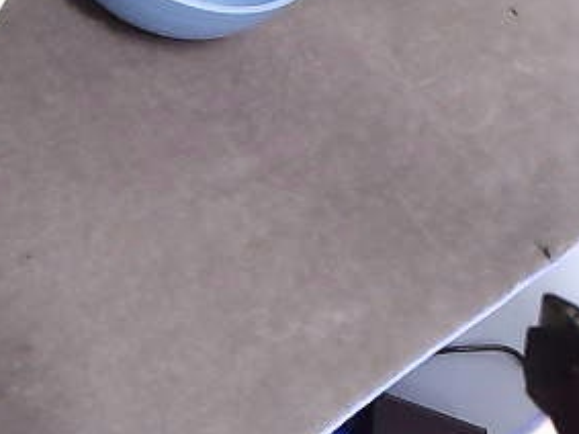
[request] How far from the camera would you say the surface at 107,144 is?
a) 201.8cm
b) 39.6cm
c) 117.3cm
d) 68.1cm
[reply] b) 39.6cm
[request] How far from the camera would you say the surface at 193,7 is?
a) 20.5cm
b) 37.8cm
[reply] b) 37.8cm
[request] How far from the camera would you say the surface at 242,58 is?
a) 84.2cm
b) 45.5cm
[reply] b) 45.5cm
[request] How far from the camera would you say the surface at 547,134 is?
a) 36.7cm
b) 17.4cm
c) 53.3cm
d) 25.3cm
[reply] c) 53.3cm
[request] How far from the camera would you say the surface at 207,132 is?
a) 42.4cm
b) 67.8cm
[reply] a) 42.4cm
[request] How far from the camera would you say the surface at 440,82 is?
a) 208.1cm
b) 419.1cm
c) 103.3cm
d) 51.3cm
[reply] d) 51.3cm
